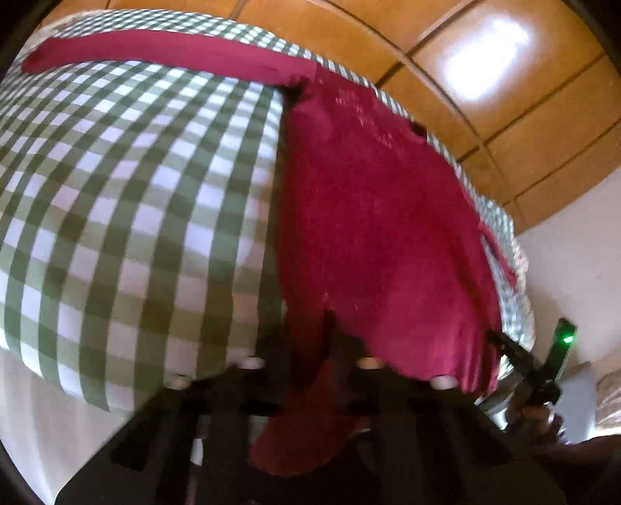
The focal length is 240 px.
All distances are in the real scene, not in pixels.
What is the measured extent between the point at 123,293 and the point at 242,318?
0.061m

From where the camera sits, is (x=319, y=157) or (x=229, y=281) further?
(x=319, y=157)

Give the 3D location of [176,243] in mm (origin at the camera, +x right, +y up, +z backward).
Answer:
(-68, 10, -110)

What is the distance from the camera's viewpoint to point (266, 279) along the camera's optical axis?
0.130 m

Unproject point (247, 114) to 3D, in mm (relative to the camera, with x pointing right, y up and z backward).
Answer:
(-56, 136, -185)

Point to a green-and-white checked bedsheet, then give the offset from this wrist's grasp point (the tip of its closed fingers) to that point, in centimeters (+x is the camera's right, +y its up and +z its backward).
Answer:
[127, 217], offset (-9.5, 5.8, 3.2)

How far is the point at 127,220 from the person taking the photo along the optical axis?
3.87 inches

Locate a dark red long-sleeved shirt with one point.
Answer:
(380, 217)

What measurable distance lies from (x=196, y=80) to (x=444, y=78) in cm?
60.8

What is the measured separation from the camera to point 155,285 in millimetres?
96

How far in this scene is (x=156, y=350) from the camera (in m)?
0.085

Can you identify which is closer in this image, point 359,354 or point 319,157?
point 359,354

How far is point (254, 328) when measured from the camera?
115mm

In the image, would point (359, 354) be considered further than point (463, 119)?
No

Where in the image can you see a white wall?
[575,233]

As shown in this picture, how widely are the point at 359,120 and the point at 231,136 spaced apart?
7.35 inches

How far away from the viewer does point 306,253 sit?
14.5 cm

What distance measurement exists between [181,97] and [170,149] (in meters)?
0.078

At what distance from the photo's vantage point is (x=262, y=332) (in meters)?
0.117

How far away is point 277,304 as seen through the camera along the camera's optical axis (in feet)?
0.420
